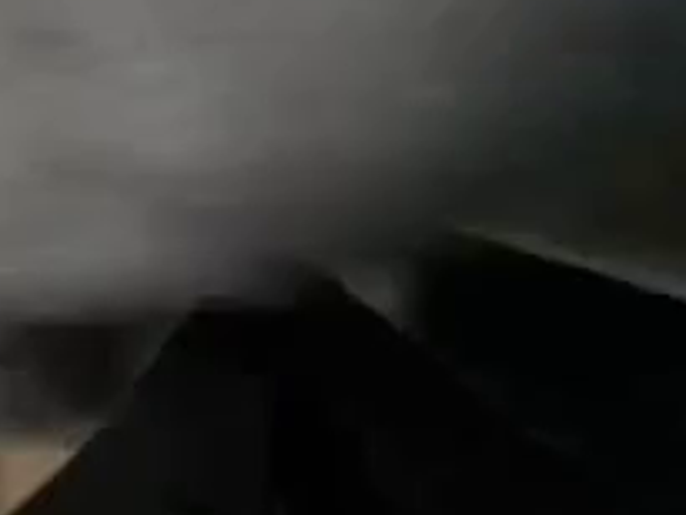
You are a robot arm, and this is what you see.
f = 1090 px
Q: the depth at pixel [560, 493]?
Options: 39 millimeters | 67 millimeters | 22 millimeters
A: 67 millimeters
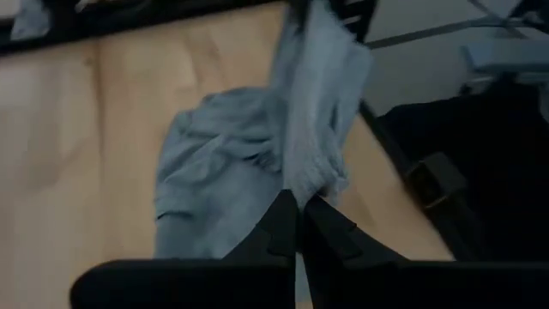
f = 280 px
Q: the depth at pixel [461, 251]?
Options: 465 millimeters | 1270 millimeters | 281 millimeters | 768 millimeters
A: 281 millimeters
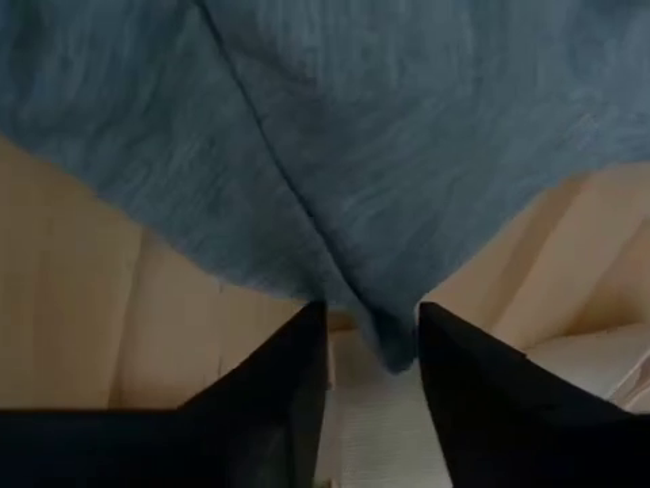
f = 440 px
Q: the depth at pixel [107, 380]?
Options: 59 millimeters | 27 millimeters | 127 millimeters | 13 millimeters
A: 127 millimeters
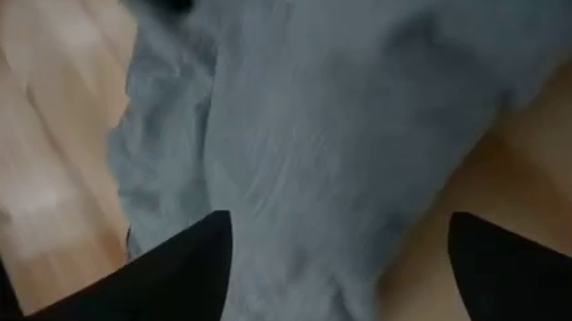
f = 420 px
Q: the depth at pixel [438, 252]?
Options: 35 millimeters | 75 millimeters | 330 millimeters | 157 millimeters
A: 157 millimeters
